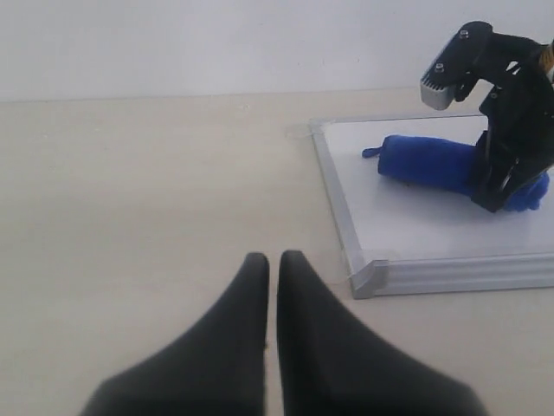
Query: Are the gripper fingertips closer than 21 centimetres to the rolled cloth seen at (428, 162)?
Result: nope
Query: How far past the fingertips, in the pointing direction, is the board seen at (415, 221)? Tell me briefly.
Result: 26.3 centimetres ahead.
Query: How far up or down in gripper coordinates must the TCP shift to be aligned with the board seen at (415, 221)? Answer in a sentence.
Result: The gripper should go 9.7 centimetres down.
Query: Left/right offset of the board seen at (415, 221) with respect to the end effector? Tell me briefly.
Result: About 13.0 centimetres right.
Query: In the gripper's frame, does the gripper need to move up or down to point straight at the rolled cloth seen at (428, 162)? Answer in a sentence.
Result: Shift down.
